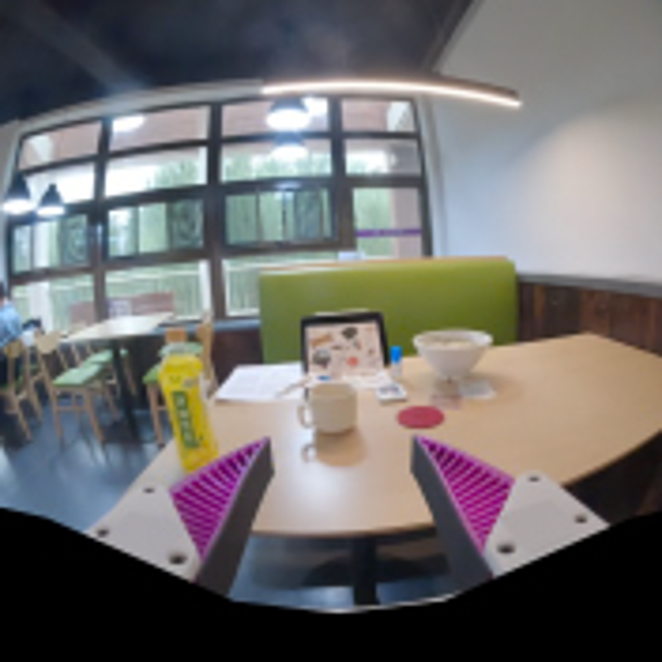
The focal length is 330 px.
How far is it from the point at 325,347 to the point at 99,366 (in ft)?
7.426

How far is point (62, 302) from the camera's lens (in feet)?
9.104

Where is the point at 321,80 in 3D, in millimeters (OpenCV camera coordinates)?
(-47, -1014, 1051)

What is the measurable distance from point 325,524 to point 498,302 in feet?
5.009

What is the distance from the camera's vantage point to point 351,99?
120.26 inches

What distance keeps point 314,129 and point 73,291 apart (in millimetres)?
3247

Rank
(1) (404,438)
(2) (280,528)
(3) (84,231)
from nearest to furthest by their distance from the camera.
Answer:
(2) (280,528), (1) (404,438), (3) (84,231)

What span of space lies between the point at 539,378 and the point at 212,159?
3482mm

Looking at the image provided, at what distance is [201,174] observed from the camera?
9.869ft

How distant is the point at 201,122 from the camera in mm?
2849

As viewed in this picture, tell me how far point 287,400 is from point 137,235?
10.415ft

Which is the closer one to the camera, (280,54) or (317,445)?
(317,445)

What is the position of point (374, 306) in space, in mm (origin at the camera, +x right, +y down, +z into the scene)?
(204, -115, 1544)

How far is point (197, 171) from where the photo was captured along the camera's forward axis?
298.9cm

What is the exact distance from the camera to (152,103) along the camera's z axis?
8.194 feet

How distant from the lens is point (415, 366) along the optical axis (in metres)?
0.923

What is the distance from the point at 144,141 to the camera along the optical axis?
2721 millimetres

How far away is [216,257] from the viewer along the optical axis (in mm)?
3219

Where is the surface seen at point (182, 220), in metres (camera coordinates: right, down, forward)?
(-1.570, -1.143, 3.061)

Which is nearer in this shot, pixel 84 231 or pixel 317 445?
pixel 317 445

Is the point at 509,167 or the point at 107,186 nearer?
the point at 509,167

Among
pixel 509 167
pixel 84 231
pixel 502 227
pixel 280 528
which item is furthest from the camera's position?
pixel 84 231

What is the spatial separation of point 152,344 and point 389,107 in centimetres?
370.3
